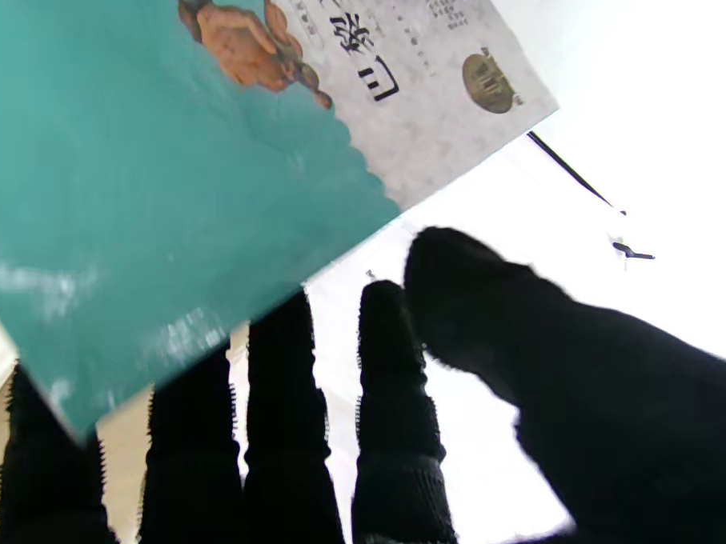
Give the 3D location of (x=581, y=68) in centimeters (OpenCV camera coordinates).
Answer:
(46.9, -44.1, 99.7)

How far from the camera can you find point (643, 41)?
0.938m

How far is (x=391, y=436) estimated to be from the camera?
95 millimetres

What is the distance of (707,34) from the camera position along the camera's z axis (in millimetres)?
908

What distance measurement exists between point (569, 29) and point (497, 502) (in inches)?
36.59

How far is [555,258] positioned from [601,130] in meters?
0.326

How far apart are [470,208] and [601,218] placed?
46.2 centimetres

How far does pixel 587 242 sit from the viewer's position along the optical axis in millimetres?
1093

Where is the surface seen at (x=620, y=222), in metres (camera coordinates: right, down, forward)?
(0.640, -0.125, 1.163)

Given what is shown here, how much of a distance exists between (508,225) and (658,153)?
16.18 inches

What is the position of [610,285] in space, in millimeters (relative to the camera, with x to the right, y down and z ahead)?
(579, 31, 1096)

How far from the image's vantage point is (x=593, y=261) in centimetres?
108.4

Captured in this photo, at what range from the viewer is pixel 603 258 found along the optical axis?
1110mm

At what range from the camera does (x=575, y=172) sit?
113.7 cm

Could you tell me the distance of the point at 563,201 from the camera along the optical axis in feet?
3.623

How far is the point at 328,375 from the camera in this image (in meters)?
0.609
